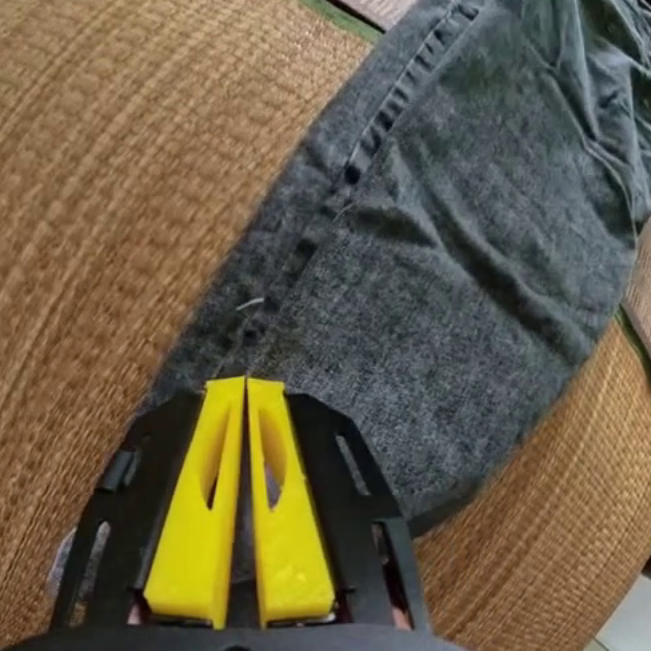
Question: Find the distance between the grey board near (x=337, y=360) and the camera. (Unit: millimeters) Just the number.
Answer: Grey board not found.

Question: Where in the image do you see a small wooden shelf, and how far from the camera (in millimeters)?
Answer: No small wooden shelf in this image.

Question: What's the camera's distance to the surface at (x=351, y=310)? (Unit: millimeters) Just the number.
Answer: 301

Question: Depth reading at the surface at (x=76, y=82)? (Unit: millimeters) Just the number.
Answer: 242

Question: Point to the grey jeans, then give the depth in millimeters.
Answer: (x=468, y=194), 335 millimetres

